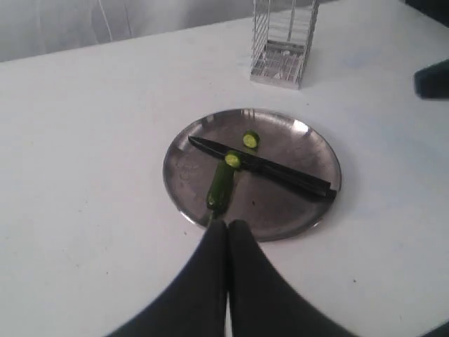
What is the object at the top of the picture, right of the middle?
It is a silver wire rack or basket.
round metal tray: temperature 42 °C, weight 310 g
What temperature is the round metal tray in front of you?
42 °C
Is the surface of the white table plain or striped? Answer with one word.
Plain
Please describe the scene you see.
A round metal tray sits on a white table, holding a long black object and a few green items that look like vegetables. A silver wire rack or basket stands behind the tray. Your dark gripper reaches in from the bottom of the view, and part of another dark object shows at the right edge.
depth from camera for the vegetable at (221, 188)
Report lengths in cm. Just the number.
46.4
